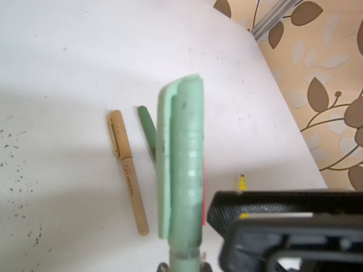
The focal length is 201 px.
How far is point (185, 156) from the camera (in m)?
0.079
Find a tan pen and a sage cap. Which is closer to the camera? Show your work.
Tan pen: pixel (129, 173), depth ≈ 21.6 cm
Sage cap: pixel (182, 155), depth ≈ 7.9 cm
Depths: 7.9 < 21.6
Closer: sage cap
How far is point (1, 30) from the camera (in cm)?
20.3
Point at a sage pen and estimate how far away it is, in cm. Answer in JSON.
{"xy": [184, 258], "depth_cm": 8.3}
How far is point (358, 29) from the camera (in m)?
0.588
